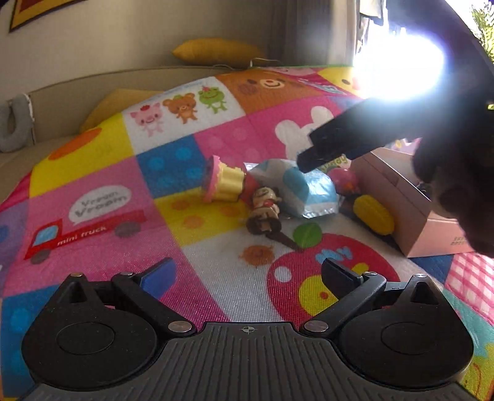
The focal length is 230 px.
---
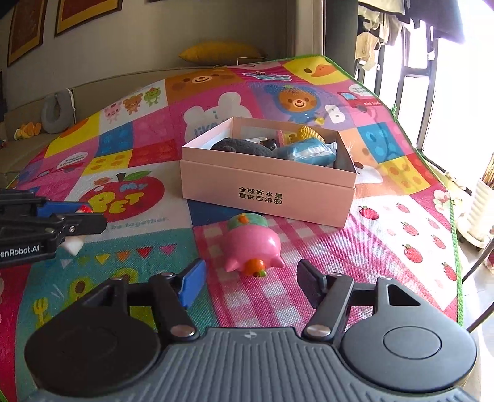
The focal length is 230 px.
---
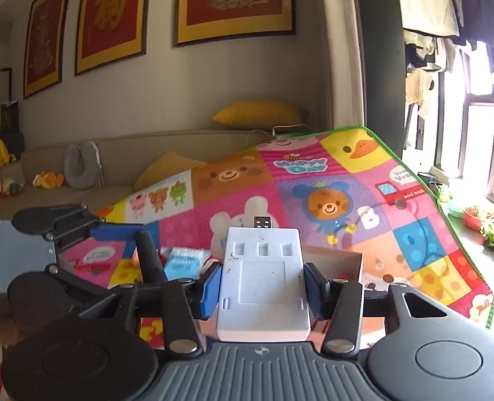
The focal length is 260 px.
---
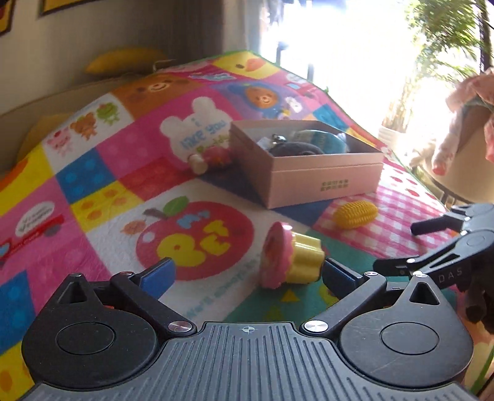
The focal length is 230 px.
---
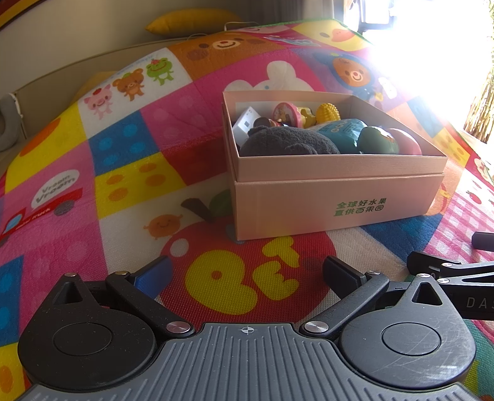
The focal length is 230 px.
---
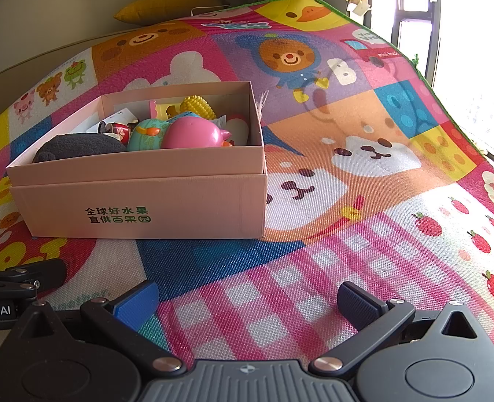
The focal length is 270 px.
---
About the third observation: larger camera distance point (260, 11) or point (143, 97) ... Point (143, 97)
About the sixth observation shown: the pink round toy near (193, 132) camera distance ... 16.5 cm
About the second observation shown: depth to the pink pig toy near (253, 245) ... 17.5 cm
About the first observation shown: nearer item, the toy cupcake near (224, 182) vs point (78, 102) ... The toy cupcake near (224, 182)
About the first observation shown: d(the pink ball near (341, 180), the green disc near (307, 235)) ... 11.6 cm
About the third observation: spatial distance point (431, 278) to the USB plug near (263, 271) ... 45.6 cm
